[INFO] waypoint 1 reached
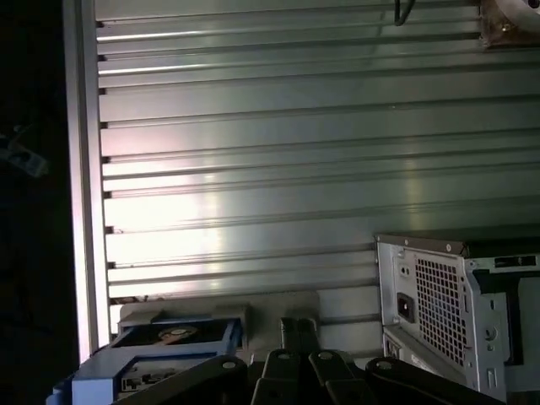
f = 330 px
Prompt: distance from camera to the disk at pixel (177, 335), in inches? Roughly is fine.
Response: Approx. 12 inches

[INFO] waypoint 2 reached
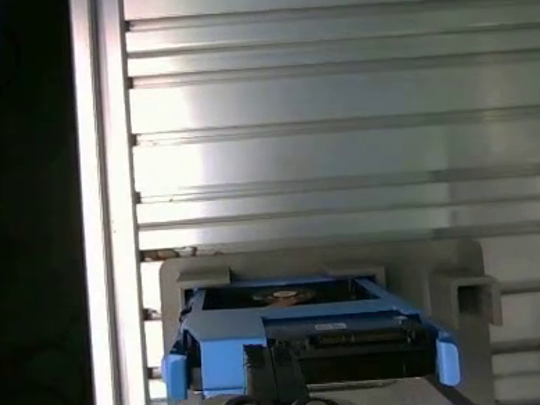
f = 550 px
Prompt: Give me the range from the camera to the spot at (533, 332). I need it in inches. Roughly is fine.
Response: Approx. 15 inches

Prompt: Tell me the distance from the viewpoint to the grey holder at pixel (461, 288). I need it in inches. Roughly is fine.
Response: Approx. 14 inches

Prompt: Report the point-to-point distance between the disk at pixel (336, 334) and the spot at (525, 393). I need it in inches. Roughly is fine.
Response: Approx. 9 inches

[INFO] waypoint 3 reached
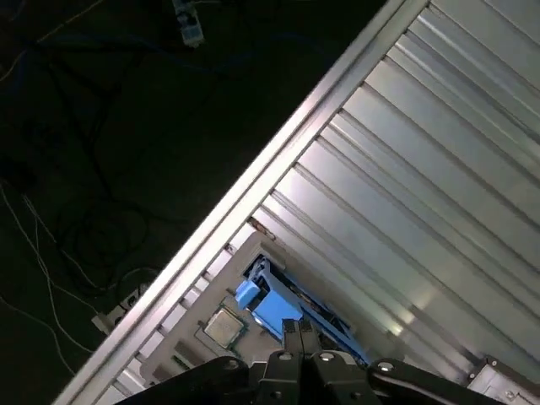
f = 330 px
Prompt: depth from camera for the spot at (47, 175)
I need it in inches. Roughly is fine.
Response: Approx. 47 inches

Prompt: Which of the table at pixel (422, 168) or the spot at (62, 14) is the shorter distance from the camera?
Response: The table at pixel (422, 168)

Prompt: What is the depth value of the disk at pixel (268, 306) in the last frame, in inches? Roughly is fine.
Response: Approx. 8 inches

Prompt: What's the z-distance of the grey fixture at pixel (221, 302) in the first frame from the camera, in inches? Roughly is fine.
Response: Approx. 14 inches

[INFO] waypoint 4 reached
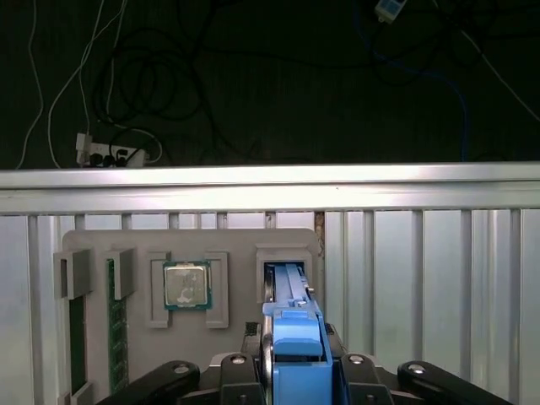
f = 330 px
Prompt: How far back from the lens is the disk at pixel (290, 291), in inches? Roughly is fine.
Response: Approx. 7 inches

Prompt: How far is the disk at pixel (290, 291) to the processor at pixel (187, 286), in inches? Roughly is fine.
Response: Approx. 4 inches

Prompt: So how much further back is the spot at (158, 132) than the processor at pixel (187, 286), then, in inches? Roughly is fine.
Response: Approx. 33 inches

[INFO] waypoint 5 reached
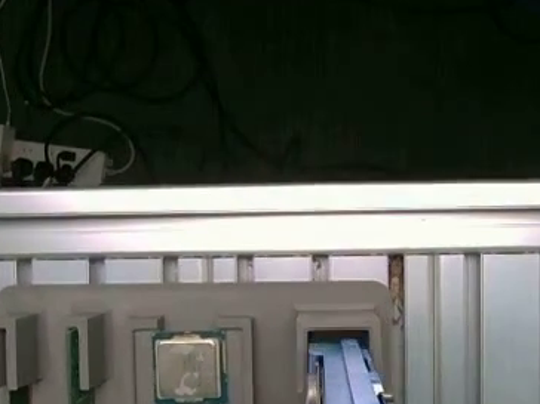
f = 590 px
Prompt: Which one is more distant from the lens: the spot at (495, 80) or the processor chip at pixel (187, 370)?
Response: The spot at (495, 80)

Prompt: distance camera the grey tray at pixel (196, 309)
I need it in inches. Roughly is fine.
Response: Approx. 12 inches

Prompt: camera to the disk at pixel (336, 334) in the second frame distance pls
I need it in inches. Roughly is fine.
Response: Approx. 9 inches

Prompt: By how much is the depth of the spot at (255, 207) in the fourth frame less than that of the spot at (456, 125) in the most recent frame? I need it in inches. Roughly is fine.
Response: 33 inches

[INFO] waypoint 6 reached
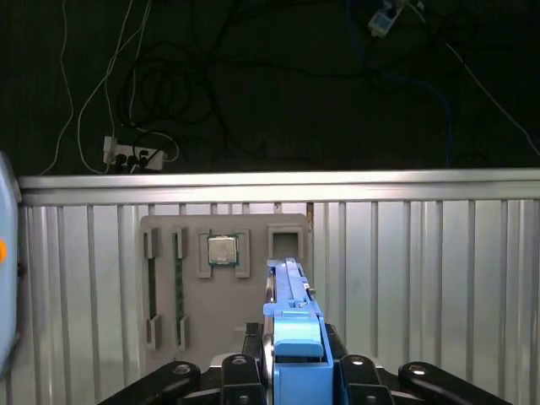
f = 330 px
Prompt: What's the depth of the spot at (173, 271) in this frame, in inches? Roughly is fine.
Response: Approx. 16 inches

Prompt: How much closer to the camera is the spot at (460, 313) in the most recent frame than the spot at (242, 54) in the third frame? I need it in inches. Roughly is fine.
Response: 31 inches

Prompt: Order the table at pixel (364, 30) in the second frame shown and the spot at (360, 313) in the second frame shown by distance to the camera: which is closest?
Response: The spot at (360, 313) in the second frame shown

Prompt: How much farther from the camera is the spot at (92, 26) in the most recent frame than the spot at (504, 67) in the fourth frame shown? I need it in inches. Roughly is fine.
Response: 7 inches

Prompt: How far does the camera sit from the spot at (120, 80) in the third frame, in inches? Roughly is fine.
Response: Approx. 47 inches

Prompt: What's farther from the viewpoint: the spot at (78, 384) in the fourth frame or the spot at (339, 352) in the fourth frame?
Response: The spot at (78, 384) in the fourth frame

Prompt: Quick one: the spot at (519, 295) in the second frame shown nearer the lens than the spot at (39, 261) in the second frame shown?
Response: Yes

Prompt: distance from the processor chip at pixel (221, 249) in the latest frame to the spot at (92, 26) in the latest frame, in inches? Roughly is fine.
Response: Approx. 50 inches

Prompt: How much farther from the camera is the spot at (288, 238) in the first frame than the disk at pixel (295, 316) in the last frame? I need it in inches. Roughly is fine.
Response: 9 inches

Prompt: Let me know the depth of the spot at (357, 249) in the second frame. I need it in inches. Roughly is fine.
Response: Approx. 15 inches

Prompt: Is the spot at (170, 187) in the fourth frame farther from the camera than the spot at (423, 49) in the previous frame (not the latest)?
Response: No

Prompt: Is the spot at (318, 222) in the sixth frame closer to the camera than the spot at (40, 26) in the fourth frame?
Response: Yes

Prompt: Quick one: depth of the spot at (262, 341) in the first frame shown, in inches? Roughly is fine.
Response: Approx. 14 inches

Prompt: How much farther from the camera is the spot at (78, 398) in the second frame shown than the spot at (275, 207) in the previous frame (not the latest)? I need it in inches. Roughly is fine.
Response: 34 inches

